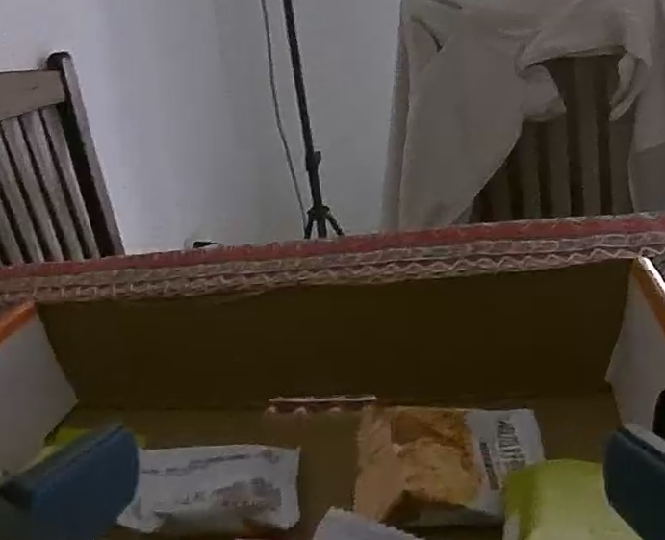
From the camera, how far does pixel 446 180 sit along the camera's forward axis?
3.752 ft

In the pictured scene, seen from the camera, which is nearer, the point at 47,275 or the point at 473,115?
the point at 47,275

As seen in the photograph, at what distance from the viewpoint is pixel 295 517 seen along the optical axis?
0.905ft

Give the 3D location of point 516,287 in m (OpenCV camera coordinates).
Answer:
(0.086, 0.008, 0.329)

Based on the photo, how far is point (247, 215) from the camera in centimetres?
202.2

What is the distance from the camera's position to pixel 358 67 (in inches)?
72.99

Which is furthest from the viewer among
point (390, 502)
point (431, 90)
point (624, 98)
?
point (431, 90)

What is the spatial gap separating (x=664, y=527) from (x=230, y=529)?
20.8cm

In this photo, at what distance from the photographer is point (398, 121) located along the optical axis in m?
1.19

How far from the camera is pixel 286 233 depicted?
2.04 metres

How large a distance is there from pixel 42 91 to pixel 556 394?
1026 millimetres

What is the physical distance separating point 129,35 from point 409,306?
4.281ft

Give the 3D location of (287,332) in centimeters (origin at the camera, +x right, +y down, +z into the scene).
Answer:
(-2.3, 3.2, 36.3)

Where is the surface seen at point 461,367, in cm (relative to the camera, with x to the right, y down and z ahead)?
(6.4, 4.8, 34.9)

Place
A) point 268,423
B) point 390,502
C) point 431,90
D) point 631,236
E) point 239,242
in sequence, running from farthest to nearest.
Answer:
point 239,242
point 431,90
point 631,236
point 268,423
point 390,502

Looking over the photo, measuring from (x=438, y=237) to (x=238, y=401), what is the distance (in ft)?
0.93

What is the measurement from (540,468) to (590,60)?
0.95m

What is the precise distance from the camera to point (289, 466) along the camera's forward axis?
1.012 feet

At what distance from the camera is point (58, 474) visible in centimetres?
10.0

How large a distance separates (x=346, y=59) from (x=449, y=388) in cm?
161.8

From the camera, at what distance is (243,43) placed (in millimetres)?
1877

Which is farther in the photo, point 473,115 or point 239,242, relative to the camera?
point 239,242
